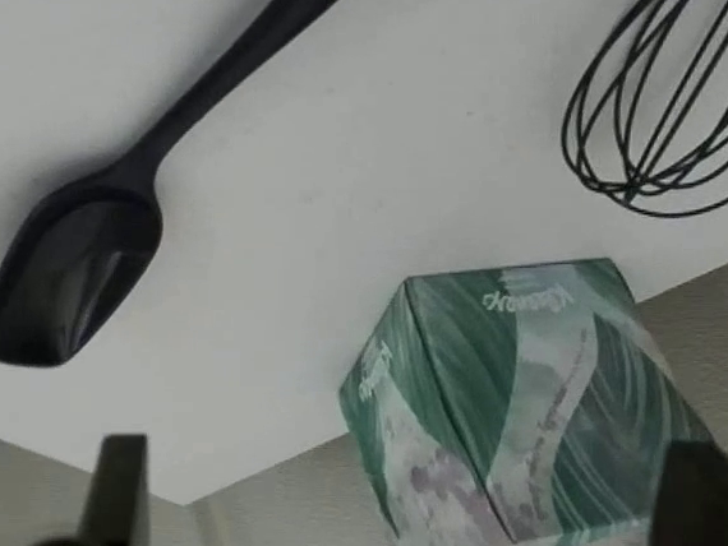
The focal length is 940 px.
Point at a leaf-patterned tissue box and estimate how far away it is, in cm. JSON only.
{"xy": [515, 410], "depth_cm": 40.1}
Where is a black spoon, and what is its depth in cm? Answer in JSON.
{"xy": [83, 248], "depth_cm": 31.5}
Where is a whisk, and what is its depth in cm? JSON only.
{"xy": [650, 167], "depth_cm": 36.5}
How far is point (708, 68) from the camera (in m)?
0.330
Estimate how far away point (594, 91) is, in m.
0.336
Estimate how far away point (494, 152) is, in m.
0.357
